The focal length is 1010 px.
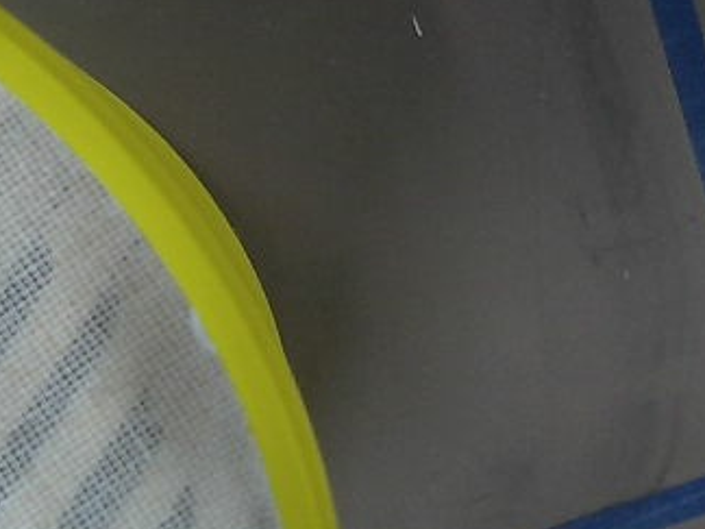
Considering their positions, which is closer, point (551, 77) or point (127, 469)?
point (127, 469)

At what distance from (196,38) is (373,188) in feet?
0.186

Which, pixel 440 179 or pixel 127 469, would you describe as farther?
pixel 440 179

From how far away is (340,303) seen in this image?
253 millimetres

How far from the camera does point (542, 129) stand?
253 mm

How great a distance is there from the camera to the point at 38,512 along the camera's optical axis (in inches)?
6.26

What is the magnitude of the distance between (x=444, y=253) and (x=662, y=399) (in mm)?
68

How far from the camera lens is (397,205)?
9.90 inches

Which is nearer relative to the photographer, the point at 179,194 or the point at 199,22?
the point at 179,194

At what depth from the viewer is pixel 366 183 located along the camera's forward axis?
0.819 ft

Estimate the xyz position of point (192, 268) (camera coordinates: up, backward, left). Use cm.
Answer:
(-0.1, -12.7, 2.0)

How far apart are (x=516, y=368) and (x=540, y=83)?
0.234ft

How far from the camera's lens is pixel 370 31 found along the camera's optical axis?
0.245m

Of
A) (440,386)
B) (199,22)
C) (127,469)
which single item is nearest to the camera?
(127,469)

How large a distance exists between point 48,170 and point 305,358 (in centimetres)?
11.6

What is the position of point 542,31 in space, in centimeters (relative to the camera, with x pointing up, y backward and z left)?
(5.7, -25.0, -4.6)

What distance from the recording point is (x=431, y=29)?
24.6 cm

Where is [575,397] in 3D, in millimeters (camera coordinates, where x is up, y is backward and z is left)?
(-33, -264, -56)

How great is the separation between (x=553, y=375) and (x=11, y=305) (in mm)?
151

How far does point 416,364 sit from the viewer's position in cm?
25.8

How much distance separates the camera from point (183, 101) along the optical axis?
0.241m

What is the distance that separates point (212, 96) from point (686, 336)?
0.439ft

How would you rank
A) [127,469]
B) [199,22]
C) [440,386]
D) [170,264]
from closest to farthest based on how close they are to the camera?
[170,264]
[127,469]
[199,22]
[440,386]
